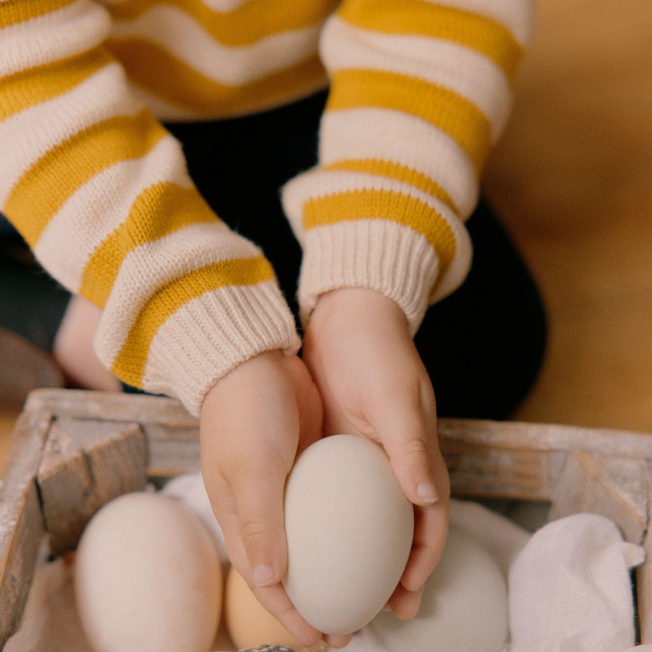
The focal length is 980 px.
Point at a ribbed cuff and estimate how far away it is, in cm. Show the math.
Position in the image: (216, 339)
Edges: (142, 383), (284, 300)
Apparent span = sqrt((284 - 142)^2 + (383 - 300)^2) = 164 px
Actual span ≈ 6.6 cm
Distance = focal length * actual span / apparent span = 980 * 6.6 / 164 = 39.4 cm
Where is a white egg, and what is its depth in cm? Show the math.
Position in the image: (343, 533)
Edges: (339, 632), (347, 435)
Apparent span = sqrt((347 - 339)^2 + (632 - 435)^2) = 197 px
Actual span ≈ 7.2 cm
Distance = focal length * actual span / apparent span = 980 * 7.2 / 197 = 35.8 cm
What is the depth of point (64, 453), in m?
0.42
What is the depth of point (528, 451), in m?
0.43
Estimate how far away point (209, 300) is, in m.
0.40
